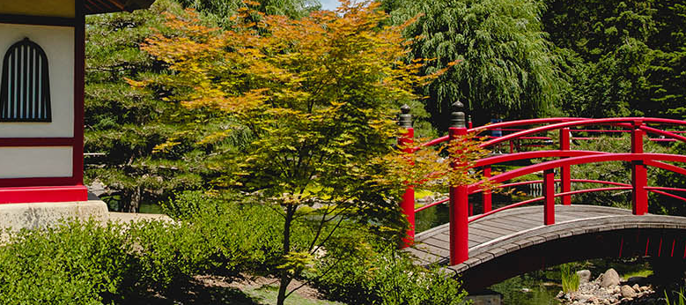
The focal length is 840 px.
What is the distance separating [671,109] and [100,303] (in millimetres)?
29887

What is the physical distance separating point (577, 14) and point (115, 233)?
40.8 meters

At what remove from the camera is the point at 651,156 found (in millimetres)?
13314

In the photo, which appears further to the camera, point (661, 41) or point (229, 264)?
point (661, 41)

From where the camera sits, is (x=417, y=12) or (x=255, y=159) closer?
(x=255, y=159)

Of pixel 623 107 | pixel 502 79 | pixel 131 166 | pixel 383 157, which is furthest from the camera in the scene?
pixel 623 107

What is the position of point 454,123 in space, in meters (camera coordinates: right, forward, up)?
(1.37, 11.28, 0.37)

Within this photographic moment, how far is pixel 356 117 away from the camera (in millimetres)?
9036

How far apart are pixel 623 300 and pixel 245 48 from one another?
13087mm

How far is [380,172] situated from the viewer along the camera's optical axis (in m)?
9.06

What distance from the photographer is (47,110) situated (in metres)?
12.4

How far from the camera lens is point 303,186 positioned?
8944mm

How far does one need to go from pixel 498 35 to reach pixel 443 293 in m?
21.6

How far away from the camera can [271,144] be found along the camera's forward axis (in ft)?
28.8

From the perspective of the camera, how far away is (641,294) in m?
19.6

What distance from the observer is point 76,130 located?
1288 cm

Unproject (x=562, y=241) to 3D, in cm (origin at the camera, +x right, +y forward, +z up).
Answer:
(310, 1323, -128)

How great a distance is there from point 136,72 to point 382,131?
9579 millimetres

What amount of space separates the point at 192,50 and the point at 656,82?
30199mm

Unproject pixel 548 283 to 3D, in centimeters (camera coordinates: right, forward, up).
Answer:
(480, 2191, -316)

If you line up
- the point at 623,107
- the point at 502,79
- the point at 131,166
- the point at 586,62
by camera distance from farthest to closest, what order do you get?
the point at 586,62
the point at 623,107
the point at 502,79
the point at 131,166

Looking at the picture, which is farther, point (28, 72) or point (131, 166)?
point (131, 166)

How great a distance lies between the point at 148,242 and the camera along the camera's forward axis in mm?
10376
